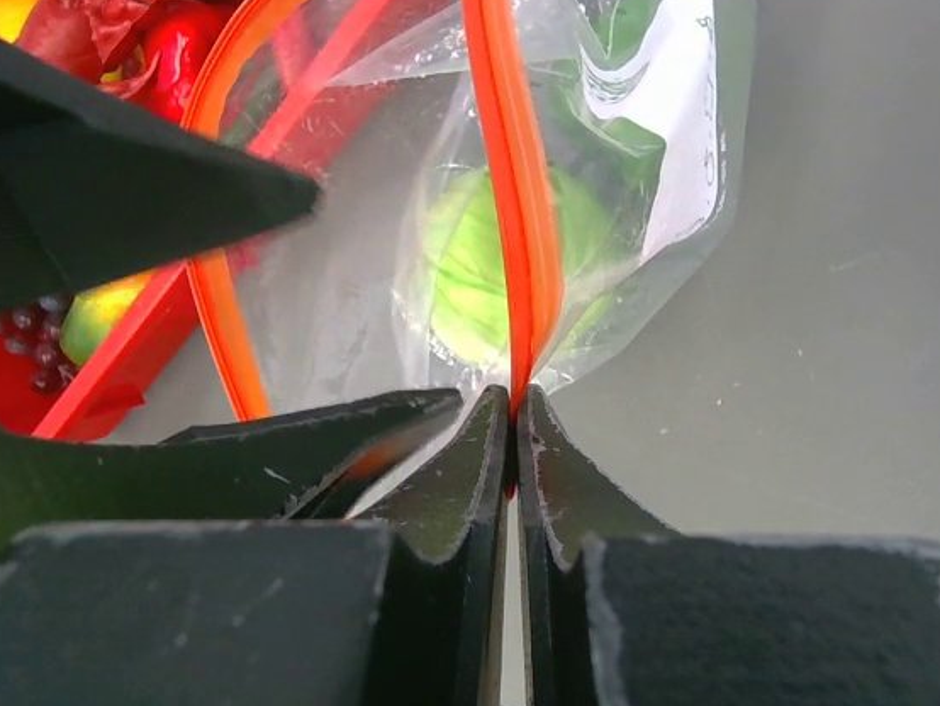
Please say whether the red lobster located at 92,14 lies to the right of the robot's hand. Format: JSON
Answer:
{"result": false}
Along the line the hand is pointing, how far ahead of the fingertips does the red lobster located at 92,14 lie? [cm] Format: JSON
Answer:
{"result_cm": 26.9}
